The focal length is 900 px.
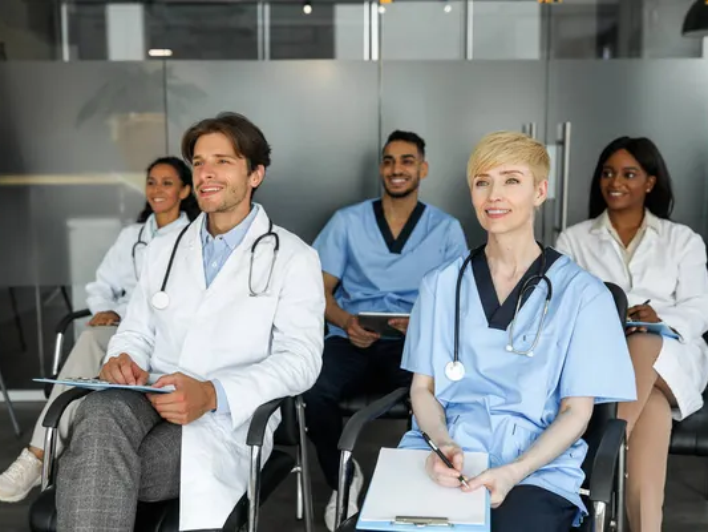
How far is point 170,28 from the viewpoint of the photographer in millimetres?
4815

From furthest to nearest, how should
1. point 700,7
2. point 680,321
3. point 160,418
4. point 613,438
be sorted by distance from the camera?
point 700,7, point 680,321, point 160,418, point 613,438

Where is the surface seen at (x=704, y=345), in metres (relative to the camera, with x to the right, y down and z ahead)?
(1.31, 0.30, 3.39)

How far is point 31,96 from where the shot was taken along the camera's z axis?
15.9 feet

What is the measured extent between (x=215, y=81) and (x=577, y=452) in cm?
326

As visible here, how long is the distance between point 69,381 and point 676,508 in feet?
8.12

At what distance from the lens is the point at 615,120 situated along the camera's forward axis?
481 centimetres

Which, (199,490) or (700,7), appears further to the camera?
(700,7)

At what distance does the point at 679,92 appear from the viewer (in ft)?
15.7

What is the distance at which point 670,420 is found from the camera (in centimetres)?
303

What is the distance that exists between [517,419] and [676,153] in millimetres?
3049

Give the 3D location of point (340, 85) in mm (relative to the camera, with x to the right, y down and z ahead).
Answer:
(-72, -971, 4859)

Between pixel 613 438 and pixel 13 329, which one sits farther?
pixel 13 329

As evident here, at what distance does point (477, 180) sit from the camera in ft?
7.69

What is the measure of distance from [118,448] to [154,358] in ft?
1.87

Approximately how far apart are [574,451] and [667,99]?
3.06 meters

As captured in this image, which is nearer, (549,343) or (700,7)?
(549,343)

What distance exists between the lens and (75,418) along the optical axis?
232 cm

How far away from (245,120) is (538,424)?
130 centimetres

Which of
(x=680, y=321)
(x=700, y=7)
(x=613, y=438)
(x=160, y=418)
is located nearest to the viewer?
(x=613, y=438)

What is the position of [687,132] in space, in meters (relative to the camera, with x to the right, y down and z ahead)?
(1.77, -0.71, 4.81)

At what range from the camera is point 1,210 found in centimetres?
496

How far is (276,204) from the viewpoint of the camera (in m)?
4.94
